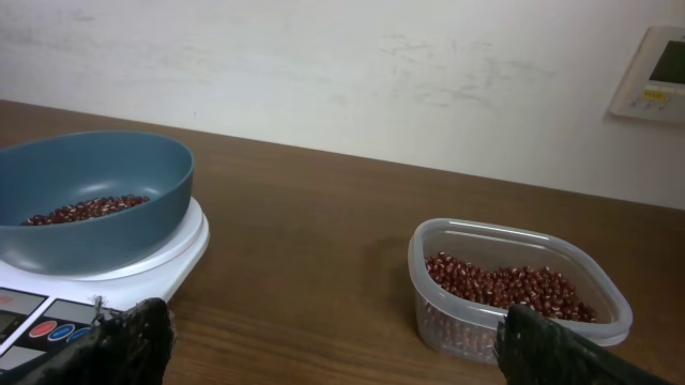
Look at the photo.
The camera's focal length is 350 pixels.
How far apart sideways are the gripper tips and the bowl @ 65,170, and in what direction? Answer in inches. Digits only. Positive means left. -> 10.6
What left-right shift would put the TCP in line with the scale @ 46,301? Answer in inches. Digits only. Positive means left. -> 8.9
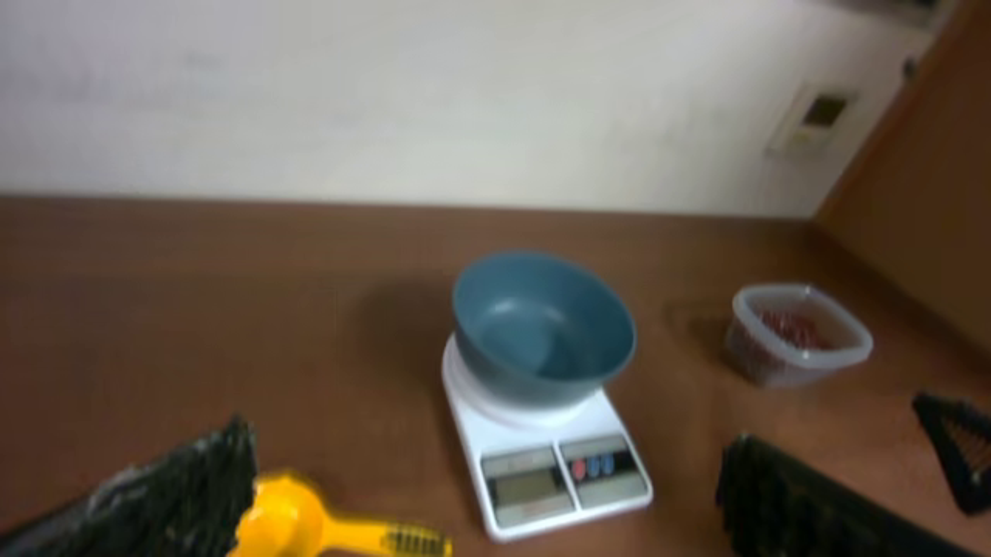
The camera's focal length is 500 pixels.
How far apart sideways are the gripper tips and the white scale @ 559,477, and in what direction? Answer in inches. Digits only. Use signs: + is left. -> -2.1
What left-right shift would put the TCP in line with the yellow scoop? Answer in inches. Digits only. Positive means left. -> 5.7
